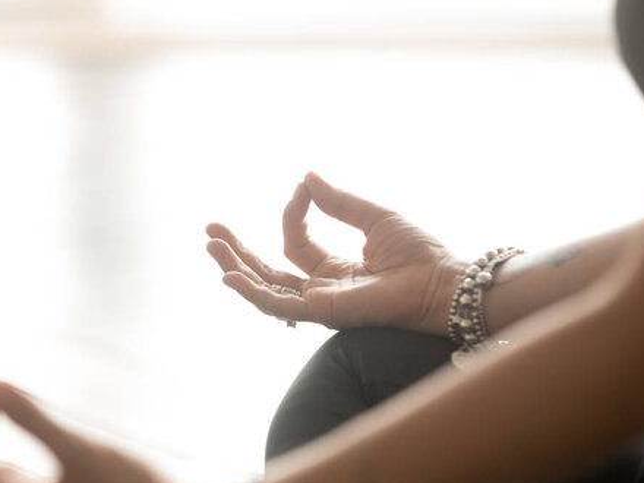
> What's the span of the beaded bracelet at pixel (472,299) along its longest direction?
0.063 meters or so.
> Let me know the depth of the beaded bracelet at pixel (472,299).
It's 1.105 meters away.
